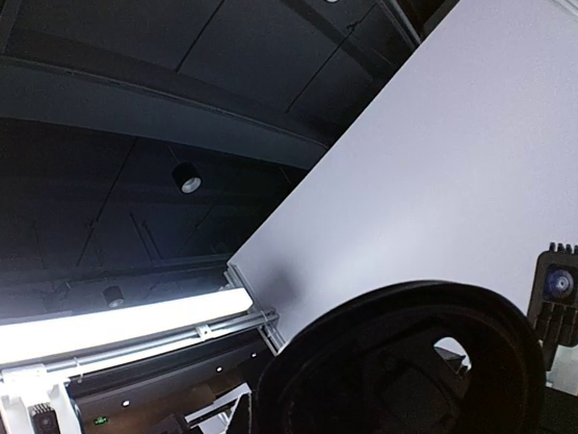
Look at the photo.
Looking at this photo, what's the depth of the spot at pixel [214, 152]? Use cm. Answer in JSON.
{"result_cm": 320.9}
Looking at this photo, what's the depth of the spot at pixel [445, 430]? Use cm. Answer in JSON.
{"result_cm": 9.3}
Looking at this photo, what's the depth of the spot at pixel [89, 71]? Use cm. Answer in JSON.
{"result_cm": 165.9}
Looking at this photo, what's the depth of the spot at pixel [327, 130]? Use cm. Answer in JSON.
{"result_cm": 392.5}
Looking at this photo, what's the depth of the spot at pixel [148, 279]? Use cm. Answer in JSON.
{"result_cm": 356.6}
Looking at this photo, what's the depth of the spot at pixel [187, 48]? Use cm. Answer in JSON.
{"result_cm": 224.6}
